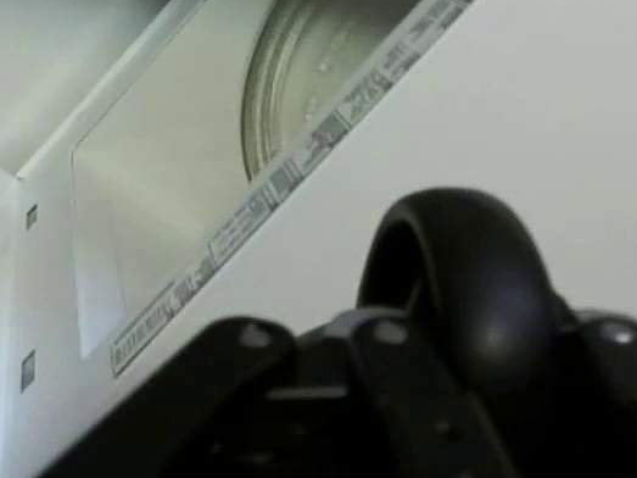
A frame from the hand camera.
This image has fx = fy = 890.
Query: Work out how far the spot at pixel (422, 244) is from the mug seen at (487, 285).
Result: About 1.6 centimeters
Query: What's the distance from my viewpoint to the mug seen at (487, 285)?
Result: About 13.9 centimeters
Query: How far would I have to move to get from the spot at pixel (575, 81) to the spot at pixel (504, 251) in a straight line?
Result: About 16.4 centimeters
Query: Does the gap between the lens and the spot at pixel (575, 81) exceed 10 centimeters? (Y/N)
Result: Y
Query: hey which is further back, the spot at pixel (344, 355) or the spot at pixel (317, 165)
Result: The spot at pixel (317, 165)
